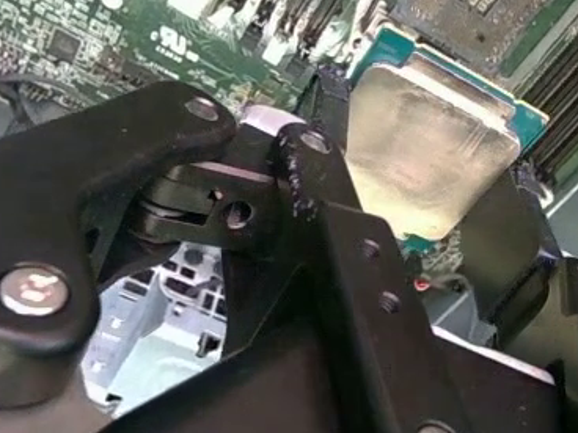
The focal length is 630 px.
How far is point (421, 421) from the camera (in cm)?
6.4
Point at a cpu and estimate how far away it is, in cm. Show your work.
Location: (426, 134)
Opposite edges: (349, 101), (489, 186)
Apparent size = sqrt((489 - 349)^2 + (186 - 101)^2) = 164 px
Actual size: about 4.0 cm
Distance from the camera = focal length * actual size / apparent size = 630 * 4.0 / 164 = 15.4 cm
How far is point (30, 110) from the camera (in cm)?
28.4
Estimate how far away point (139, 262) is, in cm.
9.6
